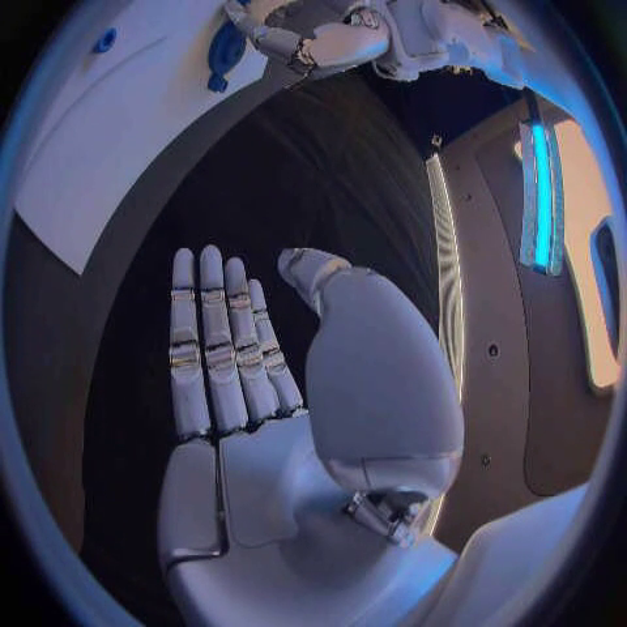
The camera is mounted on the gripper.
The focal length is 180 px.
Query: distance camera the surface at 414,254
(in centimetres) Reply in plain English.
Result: Relative to the camera, the surface at 414,254 sits at a depth of 125.4 centimetres.
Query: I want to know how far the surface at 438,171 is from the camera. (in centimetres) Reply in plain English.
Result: The surface at 438,171 lies at roughly 181.3 centimetres from the camera.
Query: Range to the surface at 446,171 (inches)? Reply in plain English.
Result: The camera is separated from the surface at 446,171 by 67.0 inches.
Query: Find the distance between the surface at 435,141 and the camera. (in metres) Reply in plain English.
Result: The camera sees the surface at 435,141 at a depth of 1.730 metres.
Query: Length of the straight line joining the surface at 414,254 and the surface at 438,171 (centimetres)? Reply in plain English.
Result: Measured in 3D, the distance from the surface at 414,254 to the surface at 438,171 is 167.7 centimetres.
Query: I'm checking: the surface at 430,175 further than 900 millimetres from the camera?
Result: Yep
